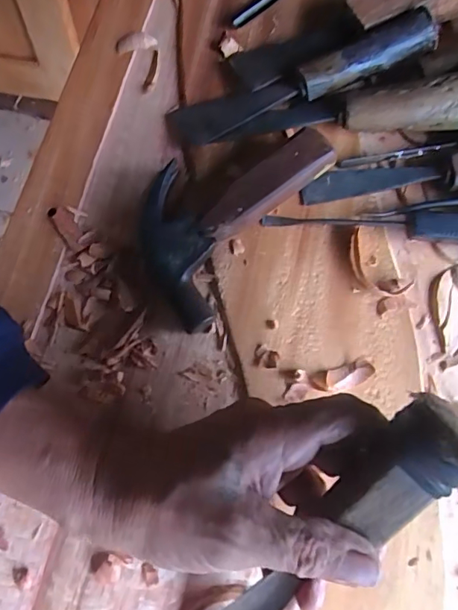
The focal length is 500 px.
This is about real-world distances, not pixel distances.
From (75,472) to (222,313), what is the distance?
0.13 m

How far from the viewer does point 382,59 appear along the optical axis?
0.34 m

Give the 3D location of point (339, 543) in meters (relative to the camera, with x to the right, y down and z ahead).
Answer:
(0.049, 0.106, 0.240)

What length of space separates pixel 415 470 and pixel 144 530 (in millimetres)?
124

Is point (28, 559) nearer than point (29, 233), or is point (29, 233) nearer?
point (28, 559)

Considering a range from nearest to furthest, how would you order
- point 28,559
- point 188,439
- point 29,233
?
point 188,439 → point 28,559 → point 29,233

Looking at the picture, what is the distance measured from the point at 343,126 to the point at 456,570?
0.934 ft

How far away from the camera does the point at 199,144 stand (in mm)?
356

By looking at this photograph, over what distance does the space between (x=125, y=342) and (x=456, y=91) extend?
0.27m

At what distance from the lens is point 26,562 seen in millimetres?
303

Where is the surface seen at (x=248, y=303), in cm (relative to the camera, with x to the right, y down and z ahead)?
(1.3, -0.2, 33.3)

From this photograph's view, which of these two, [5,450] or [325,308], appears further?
[325,308]

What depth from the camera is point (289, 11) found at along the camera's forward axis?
1.239 ft

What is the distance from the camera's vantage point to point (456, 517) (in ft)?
1.02

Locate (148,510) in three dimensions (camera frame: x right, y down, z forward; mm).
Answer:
(-36, 91, 235)

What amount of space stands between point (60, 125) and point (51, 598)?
11.98 inches

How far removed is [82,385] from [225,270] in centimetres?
11.9

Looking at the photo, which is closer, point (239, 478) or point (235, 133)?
point (239, 478)

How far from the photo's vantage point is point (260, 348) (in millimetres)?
326

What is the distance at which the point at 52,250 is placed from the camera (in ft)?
1.11

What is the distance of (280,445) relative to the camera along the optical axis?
0.24 metres

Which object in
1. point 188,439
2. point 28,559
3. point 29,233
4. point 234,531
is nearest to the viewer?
point 234,531

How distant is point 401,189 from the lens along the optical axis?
0.34 meters
